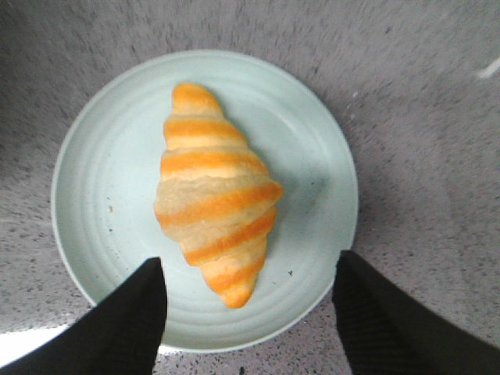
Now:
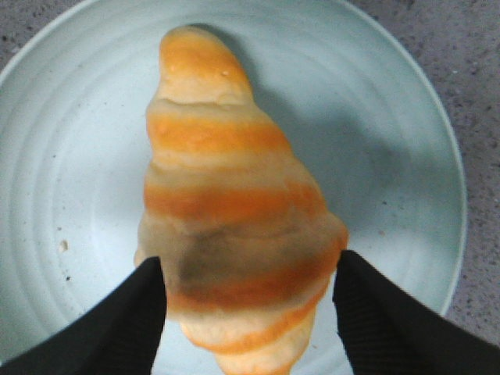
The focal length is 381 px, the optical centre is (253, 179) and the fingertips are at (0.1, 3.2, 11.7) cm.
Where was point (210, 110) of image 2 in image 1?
[197, 117]
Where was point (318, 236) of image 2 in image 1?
[258, 180]
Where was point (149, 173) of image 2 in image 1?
[163, 154]
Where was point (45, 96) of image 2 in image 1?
[108, 121]
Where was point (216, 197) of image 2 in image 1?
[199, 155]
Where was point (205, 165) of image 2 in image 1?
[194, 142]
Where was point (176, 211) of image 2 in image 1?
[177, 167]
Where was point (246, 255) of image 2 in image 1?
[216, 185]
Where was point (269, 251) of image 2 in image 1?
[230, 183]
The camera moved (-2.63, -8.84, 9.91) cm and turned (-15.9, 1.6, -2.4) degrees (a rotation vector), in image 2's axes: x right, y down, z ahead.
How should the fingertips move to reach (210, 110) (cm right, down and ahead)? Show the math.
In image 1: (197, 117)
Lens distortion: small
Corrected for the turn = (197, 117) rotated by (15.9, -1.6, 2.4) degrees = (186, -3)
Disparity in y = -3 - 110 = -113 px
Pixels from centre = -3 - 179 = -182 px
Depth = (focal length × move down - pixels from centre × move ahead) / disparity = (381 × (-8.84) - (-182) × 9.91) / (-113) = (-3368.04 - (-1803.62)) / (-113) = -1564.42 / (-113) = 13.8 cm
Right of the camera = (x - centre x) × depth / focal length = (210 - 253) × 13.8 / 381 = -1.6 cm
Down from the camera = (y - centre y) × depth / focal length = (110 - 179) × 13.8 / 381 = -2.5 cm
From the fingertips = (right, down, depth) - fingertips = (-1.6, -2.5, 13.8) - (0.1, 3.2, 11.7) = (-1.7, -5.7, 2.1) cm
Would closing now pinch that exact spot? no
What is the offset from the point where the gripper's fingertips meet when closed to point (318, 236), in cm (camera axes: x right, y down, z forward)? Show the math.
In image 1: (258, 180)
Lens distortion: small
Corrected for the turn = (258, 180) rotated by (15.9, -1.6, 2.4) degrees = (250, 72)
Disparity in y = 72 - 236 = -164 px
Pixels from centre = 72 - 179 = -107 px
Depth = (focal length × move down - pixels from centre × move ahead) / disparity = (381 × (-8.84) - (-107) × 9.91) / (-164) = (-3368.04 - (-1060.37)) / (-164) = -2307.67 / (-164) = 14.1 cm
Right of the camera = (x - centre x) × depth / focal length = (318 - 253) × 14.1 / 381 = 2.4 cm
Down from the camera = (y - centre y) × depth / focal length = (236 - 179) × 14.1 / 381 = 2.1 cm
From the fingertips = (right, down, depth) - fingertips = (2.4, 2.1, 14.1) - (0.1, 3.2, 11.7) = (2.3, -1.1, 2.4) cm
Would closing now pinch that exact spot? no
